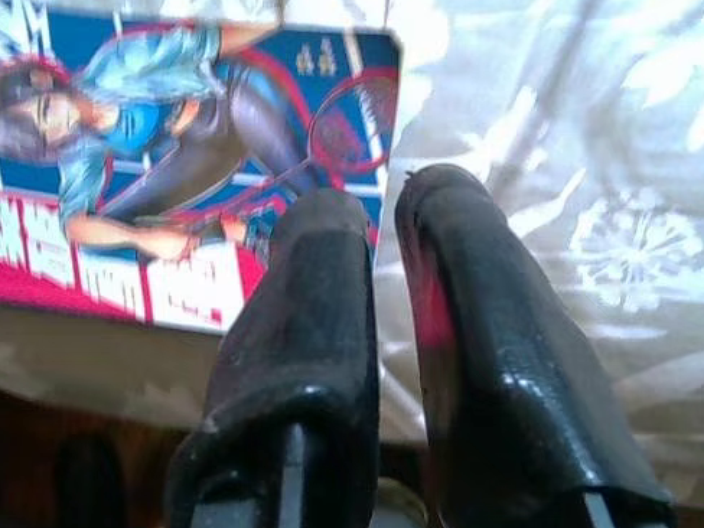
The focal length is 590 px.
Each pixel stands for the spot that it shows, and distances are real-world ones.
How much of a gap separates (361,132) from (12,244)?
6.66 inches

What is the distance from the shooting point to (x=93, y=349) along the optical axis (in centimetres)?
29.0

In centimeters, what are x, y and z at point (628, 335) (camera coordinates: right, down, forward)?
(12.7, 3.3, 26.0)

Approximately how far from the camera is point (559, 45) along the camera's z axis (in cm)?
28.2

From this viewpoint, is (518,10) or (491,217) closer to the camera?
(491,217)

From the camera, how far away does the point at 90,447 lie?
32.08 inches

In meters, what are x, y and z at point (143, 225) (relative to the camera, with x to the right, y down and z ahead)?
(-0.096, -0.018, 0.269)

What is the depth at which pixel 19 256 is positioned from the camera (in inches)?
10.65

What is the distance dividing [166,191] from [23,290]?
78mm

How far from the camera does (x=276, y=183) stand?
266 millimetres

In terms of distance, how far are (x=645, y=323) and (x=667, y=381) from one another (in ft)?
0.10

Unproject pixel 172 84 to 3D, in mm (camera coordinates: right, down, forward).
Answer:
(-86, -86, 280)

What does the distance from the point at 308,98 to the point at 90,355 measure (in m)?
0.17

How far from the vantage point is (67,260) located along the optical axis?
0.883ft

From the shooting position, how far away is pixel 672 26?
0.28 metres

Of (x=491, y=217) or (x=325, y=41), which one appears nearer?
(x=491, y=217)

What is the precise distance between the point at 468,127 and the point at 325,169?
7.3 centimetres

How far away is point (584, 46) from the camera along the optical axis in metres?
0.28

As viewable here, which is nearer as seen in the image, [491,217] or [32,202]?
[491,217]

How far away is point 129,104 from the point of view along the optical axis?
0.920 ft

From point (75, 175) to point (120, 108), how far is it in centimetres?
3.8
